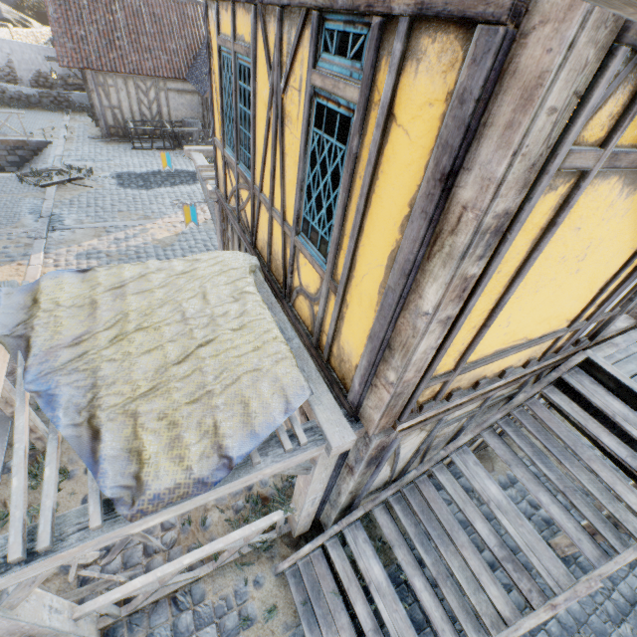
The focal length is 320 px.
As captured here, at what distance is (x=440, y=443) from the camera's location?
441 centimetres

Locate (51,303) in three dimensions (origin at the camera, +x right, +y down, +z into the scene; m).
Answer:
(-2.87, -0.17, 3.43)

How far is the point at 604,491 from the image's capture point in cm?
355

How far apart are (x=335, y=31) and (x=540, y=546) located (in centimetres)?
525

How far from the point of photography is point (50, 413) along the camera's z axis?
101 inches

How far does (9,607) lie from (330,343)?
316 centimetres

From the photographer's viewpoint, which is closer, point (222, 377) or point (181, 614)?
point (222, 377)

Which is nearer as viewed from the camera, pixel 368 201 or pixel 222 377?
pixel 368 201

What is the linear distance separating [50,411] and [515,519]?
4.88 metres

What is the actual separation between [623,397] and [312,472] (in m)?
3.89

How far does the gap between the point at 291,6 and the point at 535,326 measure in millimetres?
3484

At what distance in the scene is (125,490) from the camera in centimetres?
226

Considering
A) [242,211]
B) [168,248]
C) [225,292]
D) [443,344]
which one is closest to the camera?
[443,344]

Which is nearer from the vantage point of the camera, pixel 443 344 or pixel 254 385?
pixel 443 344

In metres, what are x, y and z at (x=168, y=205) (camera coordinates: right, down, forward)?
(-5.74, -4.33, 12.20)

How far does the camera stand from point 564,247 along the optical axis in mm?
2191

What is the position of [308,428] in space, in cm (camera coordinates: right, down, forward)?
(-10, 101, 293)

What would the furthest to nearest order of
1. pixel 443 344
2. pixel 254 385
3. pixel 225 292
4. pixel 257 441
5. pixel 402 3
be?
pixel 225 292 > pixel 254 385 > pixel 257 441 > pixel 443 344 > pixel 402 3

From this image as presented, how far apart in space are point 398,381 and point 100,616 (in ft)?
15.8

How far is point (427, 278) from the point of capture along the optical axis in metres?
1.93

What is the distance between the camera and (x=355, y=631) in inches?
163

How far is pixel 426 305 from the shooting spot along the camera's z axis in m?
1.99

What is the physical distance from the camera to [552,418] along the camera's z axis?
404 cm
